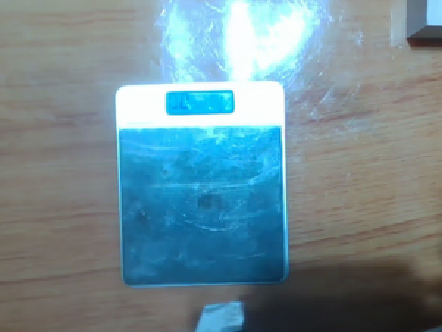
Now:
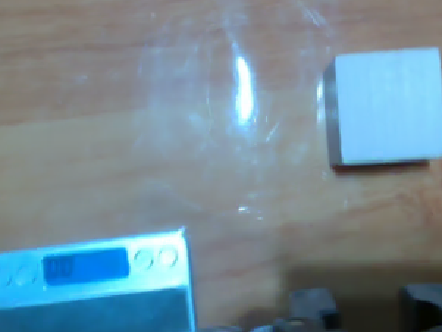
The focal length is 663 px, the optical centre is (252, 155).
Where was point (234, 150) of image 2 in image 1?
[327, 19]
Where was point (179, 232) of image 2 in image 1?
[278, 82]
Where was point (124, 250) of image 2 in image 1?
[231, 91]
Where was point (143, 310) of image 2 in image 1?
[244, 142]
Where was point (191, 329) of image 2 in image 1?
[282, 161]
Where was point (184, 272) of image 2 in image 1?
[280, 113]
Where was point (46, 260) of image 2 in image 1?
[168, 94]
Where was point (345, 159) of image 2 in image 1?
[430, 23]
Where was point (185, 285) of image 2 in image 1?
[281, 124]
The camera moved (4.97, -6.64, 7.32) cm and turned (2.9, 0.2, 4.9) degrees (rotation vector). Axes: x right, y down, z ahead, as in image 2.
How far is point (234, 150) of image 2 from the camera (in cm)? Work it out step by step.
Same point in image 1: (327, 19)
Lens distortion: small
With the camera's turn undone = (327, 19) rotated by (-2.9, -0.2, -4.9) degrees = (314, 48)
Shift in y = 48 − 150 = -102 px
Pixels from centre = 48 − 155 = -107 px
Depth = (focal length × move down − pixels from centre × move ahead) / shift = (663 × (-6.64) − (-107) × 7.32) / (-102) = (-4402.32 − (-783.24)) / (-102) = -3619.08 / (-102) = 35.5 cm
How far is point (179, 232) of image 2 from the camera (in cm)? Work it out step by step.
Same point in image 1: (278, 82)
Lens distortion: small
With the camera's turn undone = (278, 82) rotated by (-2.9, -0.2, -4.9) degrees = (271, 114)
Shift in y = 114 − 232 = -118 px
Pixels from centre = 114 − 155 = -41 px
Depth = (focal length × move down − pixels from centre × move ahead) / shift = (663 × (-6.64) − (-41) × 7.32) / (-118) = (-4402.32 − (-300.12)) / (-118) = -4102.2 / (-118) = 34.8 cm
